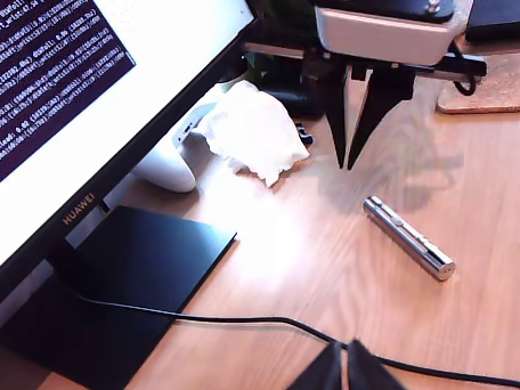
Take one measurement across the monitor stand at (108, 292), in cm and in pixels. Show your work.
Actual size: about 18.5 cm
Edges: (51, 370), (165, 215)
Apparent size = sqrt((165 - 51)^2 + (370 - 215)^2) = 192 px
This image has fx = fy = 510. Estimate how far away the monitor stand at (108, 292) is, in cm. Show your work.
Depth = focal length * actual size / apparent size = 510 * 18.5 / 192 = 49.1 cm
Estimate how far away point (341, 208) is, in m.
0.49
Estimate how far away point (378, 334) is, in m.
0.38
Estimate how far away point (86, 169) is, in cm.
39.9
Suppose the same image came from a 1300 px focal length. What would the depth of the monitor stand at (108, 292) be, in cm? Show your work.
Depth = focal length * actual size / apparent size = 1300 * 18.5 / 192 = 125.3 cm
